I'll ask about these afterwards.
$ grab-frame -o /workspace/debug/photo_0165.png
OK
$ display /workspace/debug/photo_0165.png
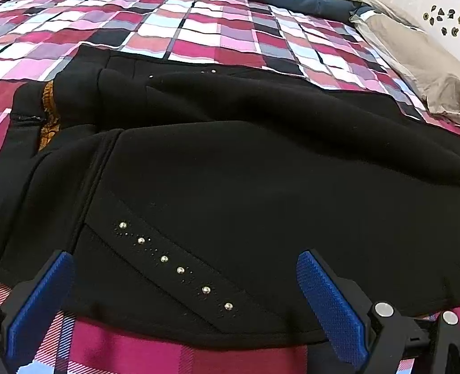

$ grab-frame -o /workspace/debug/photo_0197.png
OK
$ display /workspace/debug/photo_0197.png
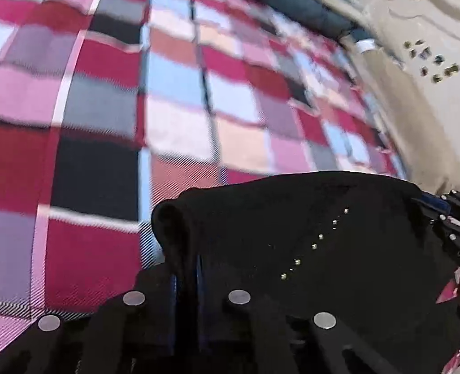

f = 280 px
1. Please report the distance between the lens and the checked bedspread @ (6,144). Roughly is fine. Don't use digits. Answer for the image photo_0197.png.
thirteen centimetres
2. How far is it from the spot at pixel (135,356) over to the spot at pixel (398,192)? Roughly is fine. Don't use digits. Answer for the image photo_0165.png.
twenty-six centimetres
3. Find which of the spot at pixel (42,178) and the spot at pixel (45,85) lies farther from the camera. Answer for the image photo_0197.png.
the spot at pixel (45,85)
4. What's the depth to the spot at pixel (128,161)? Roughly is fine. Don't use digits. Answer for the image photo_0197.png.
eighteen centimetres
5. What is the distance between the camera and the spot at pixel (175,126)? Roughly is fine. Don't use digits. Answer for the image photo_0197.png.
twenty-two centimetres
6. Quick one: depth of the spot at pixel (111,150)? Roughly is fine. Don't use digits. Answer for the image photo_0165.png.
seventeen centimetres
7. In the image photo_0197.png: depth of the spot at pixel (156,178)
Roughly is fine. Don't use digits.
nineteen centimetres
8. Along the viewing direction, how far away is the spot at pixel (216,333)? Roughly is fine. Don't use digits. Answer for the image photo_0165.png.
fourteen centimetres
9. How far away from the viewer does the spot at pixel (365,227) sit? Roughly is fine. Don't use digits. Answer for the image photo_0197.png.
twenty-five centimetres
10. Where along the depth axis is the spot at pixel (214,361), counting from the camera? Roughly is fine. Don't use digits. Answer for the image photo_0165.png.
thirteen centimetres
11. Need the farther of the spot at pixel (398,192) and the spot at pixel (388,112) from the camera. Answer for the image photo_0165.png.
the spot at pixel (388,112)
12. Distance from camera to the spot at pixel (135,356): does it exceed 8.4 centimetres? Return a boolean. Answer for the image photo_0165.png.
true
